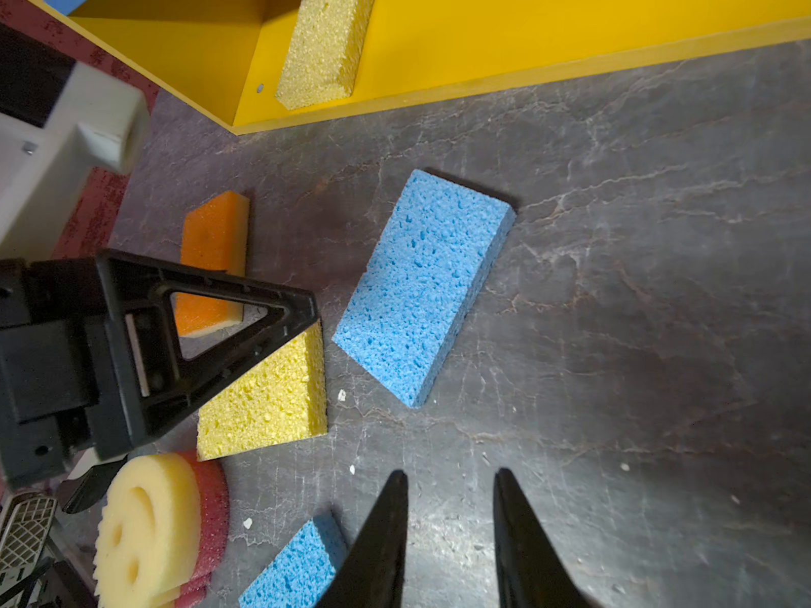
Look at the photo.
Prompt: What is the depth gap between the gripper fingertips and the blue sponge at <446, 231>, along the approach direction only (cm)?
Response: 13.7 centimeters

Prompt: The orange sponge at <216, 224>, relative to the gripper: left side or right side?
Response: Left

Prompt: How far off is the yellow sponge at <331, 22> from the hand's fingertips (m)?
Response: 0.331 meters

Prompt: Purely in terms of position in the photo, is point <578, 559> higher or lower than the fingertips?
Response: Lower

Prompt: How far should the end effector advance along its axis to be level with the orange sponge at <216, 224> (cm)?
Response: 23.9 centimeters

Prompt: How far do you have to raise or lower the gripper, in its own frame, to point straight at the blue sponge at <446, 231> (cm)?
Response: 3.0 centimeters up

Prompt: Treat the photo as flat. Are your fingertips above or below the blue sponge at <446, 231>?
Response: Below

